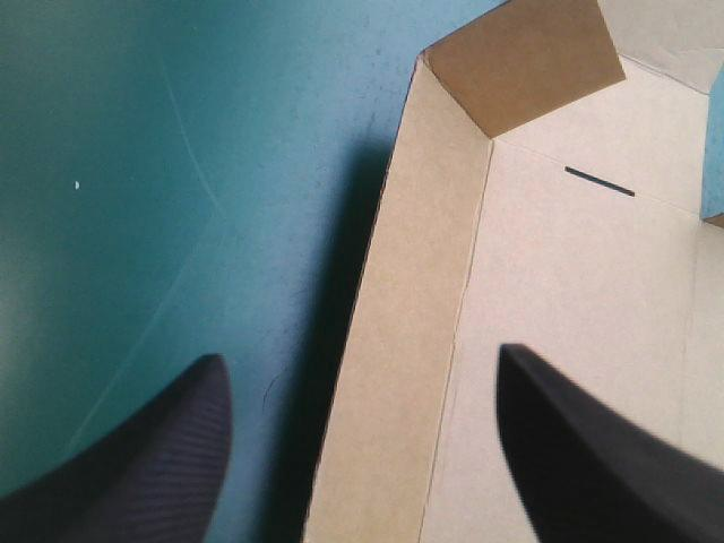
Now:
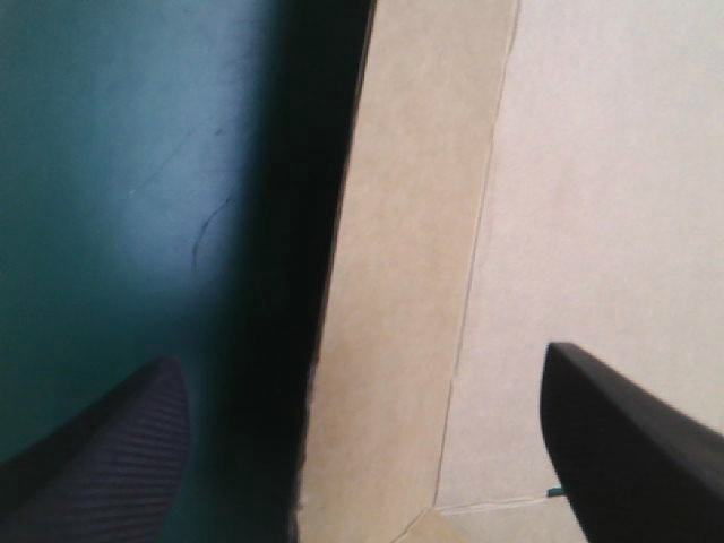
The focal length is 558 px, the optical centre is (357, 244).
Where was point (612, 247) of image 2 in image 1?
hidden
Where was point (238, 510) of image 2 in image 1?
out of view
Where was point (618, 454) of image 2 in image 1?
on the gripper
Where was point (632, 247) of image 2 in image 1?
hidden
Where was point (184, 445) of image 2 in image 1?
on the gripper
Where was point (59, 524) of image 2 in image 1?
on the gripper
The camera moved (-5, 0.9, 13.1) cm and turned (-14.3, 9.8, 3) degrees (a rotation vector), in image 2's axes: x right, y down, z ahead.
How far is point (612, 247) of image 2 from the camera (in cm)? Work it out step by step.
Match in image 1: hidden, so can't triangulate
Depth by eye ≈ 25.6 cm
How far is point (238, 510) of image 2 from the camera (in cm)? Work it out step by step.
Match in image 1: out of view, so can't triangulate
Depth by eye ≈ 17.4 cm
